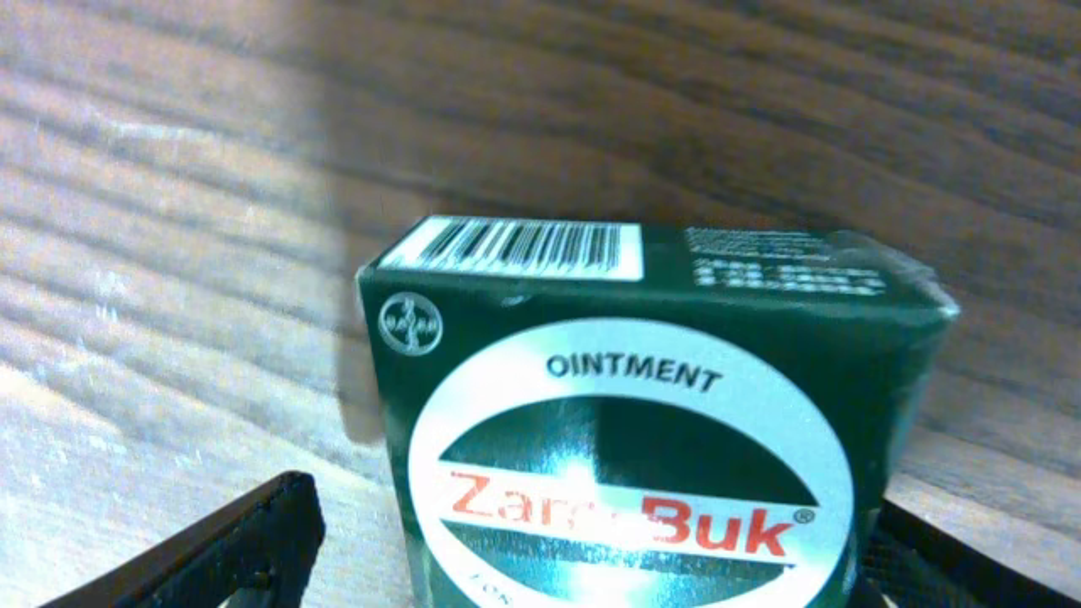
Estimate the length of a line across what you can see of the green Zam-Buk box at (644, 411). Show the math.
Physical size: about 5.9 cm
Edges: (386, 412), (913, 410)
Apparent size = sqrt((913 - 386)^2 + (412 - 410)^2) = 527 px
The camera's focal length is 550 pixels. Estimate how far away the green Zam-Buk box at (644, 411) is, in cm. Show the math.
Depth = focal length * physical size / apparent size = 550 * 5.9 / 527 = 6.2 cm
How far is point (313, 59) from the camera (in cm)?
7.8
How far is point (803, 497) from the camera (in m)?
0.063
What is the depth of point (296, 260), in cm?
9.3
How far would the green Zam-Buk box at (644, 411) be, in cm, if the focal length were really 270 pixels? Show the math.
Depth = focal length * physical size / apparent size = 270 * 5.9 / 527 = 3.0 cm
